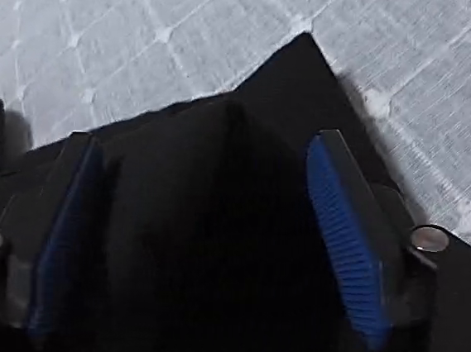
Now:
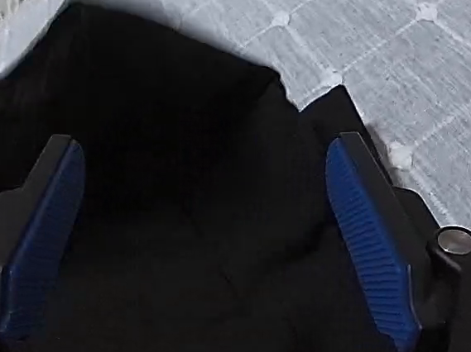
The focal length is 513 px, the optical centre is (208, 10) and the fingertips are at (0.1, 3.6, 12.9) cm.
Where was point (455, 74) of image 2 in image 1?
[432, 12]
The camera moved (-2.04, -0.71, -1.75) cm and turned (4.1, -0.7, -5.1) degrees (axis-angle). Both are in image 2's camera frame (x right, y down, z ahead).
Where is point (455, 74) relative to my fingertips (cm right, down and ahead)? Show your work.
In image 1: (432, 12)
Lens distortion: too large to triangulate
Depth ≈ 25.0 cm
Right of the camera ≈ 13.2 cm
Down from the camera ≈ 3.5 cm
From the fingertips = (right, down, depth) - fingertips = (13.2, 3.5, 25.0) - (0.1, 3.6, 12.9) = (13.1, -0.1, 12.1) cm
Between the fingers? no
